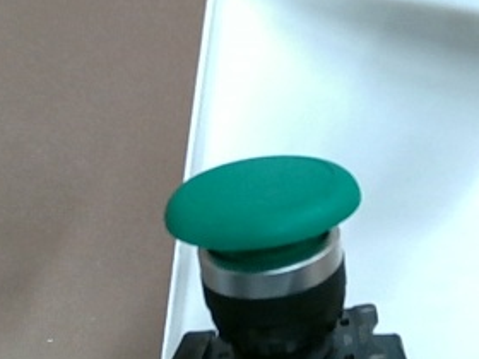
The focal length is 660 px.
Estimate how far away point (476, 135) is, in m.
0.227
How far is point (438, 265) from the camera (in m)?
0.240
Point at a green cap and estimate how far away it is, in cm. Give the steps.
Position in the image: (257, 204)
Opposite edges: (165, 220), (359, 187)
Size in pixels = √((359 − 165)² + (220 − 187)²) = 197 px
Actual size ≈ 3.9 cm
Depth = focal length × actual size / size in pixels = 660 × 3.9 / 197 = 13.1 cm
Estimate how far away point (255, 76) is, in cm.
21.3
